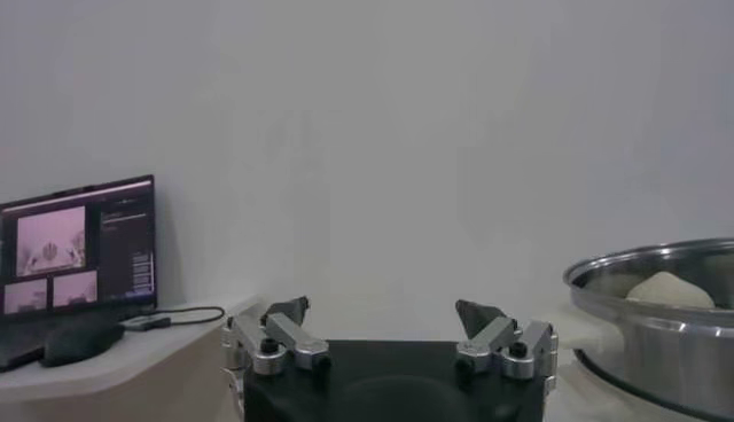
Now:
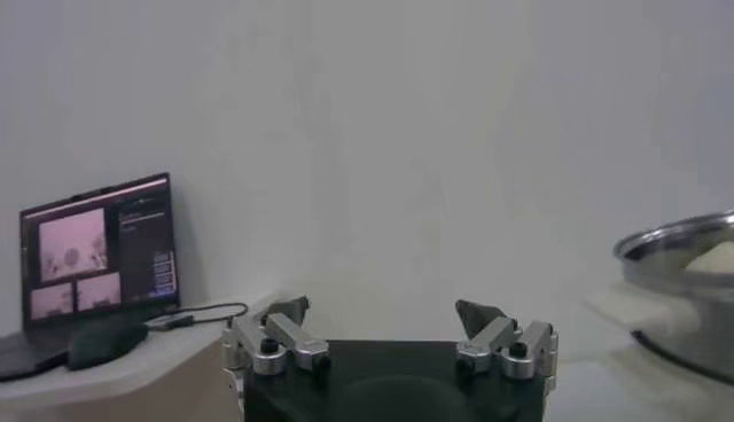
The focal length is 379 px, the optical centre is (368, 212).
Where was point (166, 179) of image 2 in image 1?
[151, 181]
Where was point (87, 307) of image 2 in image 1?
[62, 304]
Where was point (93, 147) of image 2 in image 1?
[78, 145]
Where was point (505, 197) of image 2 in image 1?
[476, 218]
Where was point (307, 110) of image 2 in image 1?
[294, 123]
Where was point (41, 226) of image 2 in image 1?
[20, 220]
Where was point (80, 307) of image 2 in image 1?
[55, 304]
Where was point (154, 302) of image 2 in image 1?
[131, 302]
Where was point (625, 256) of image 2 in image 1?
[572, 282]
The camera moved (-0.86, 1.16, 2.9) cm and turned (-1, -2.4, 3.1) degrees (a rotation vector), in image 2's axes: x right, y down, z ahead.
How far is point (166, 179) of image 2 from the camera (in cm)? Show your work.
Same point in image 1: (151, 181)
Lens distortion: small
With the camera's turn undone = (151, 181) rotated by (1, 2.4, -3.1) degrees = (170, 186)
Disparity in y = 186 − 179 = 7 px, too small to triangulate
Depth ≈ 70.5 cm
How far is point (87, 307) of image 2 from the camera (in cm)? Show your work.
Same point in image 1: (62, 304)
Lens distortion: small
With the camera's turn undone = (62, 304) rotated by (1, 2.4, -3.1) degrees = (94, 310)
Disparity in x = 94 − 87 = 7 px, too small to triangulate
Depth ≈ 71.7 cm
